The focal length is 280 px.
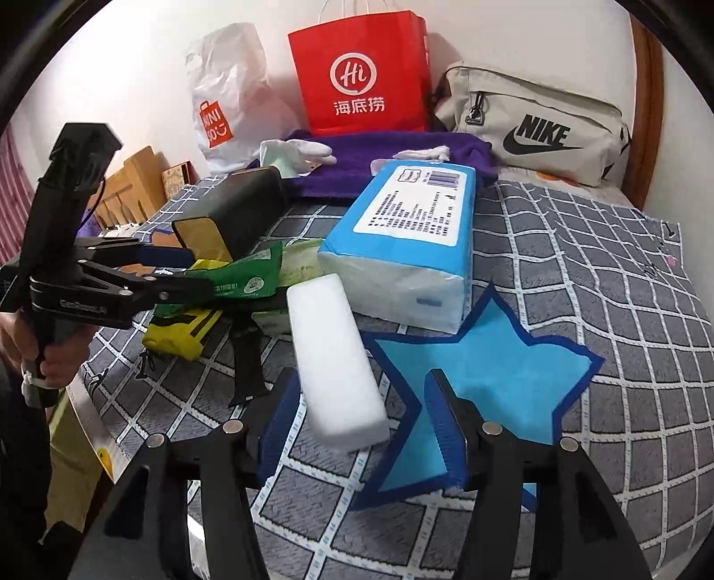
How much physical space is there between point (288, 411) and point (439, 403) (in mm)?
57

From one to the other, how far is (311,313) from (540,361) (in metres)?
0.139

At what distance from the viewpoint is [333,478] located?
122mm

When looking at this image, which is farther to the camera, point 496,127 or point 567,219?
point 496,127

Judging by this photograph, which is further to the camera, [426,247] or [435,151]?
[435,151]

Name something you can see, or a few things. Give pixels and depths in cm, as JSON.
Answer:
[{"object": "beige Nike bag", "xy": [535, 120], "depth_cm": 29.2}, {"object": "blue tissue pack", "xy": [411, 232], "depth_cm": 15.8}, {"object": "white plastic bag", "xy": [232, 89], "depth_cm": 34.3}, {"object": "white sponge", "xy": [335, 362], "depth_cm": 12.2}, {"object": "red paper bag", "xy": [361, 72], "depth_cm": 34.3}]

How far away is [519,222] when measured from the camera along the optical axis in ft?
0.801

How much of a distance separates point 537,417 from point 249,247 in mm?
291

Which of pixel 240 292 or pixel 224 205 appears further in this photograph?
pixel 224 205

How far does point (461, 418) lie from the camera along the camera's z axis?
0.079 m

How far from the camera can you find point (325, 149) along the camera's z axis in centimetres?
34.7

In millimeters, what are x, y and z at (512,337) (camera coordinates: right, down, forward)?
(98, 22, 161)

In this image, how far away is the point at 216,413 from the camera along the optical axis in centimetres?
15.4

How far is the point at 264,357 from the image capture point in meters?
0.178

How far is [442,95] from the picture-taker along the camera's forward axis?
0.386 metres

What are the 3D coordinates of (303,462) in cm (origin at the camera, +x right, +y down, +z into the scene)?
(-3.2, 8.7, 12.9)

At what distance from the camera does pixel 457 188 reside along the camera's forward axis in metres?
0.191

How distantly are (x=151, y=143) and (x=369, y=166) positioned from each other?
953 millimetres
